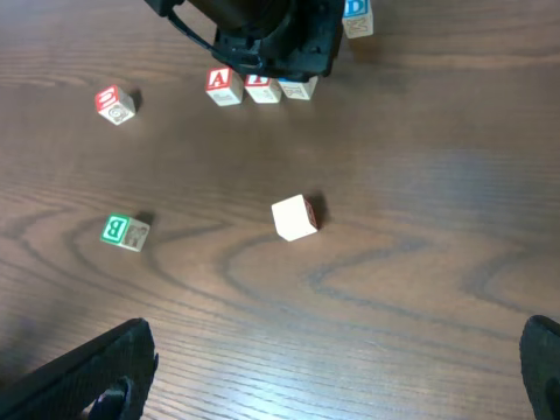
In the photo, the block at 126,231 is found to the left of the gripper.
To line the gripper up with the red-faced cube at 263,88, it should move 3.0 inches left and 0.8 inches up.
The block at 126,231 lies at roughly 15.2 inches from the camera.
